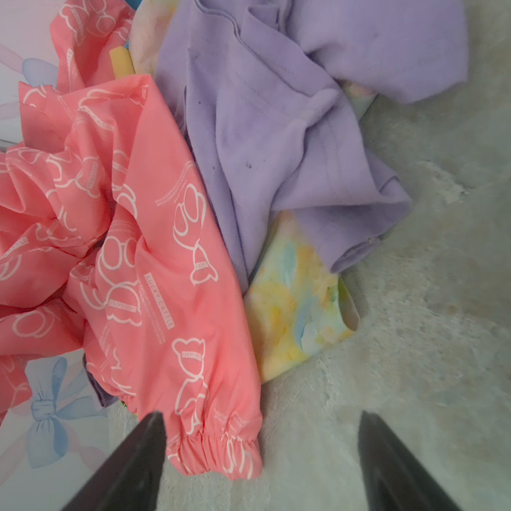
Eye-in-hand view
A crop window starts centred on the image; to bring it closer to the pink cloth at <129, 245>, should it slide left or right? Left
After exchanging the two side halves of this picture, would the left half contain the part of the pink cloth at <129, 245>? No
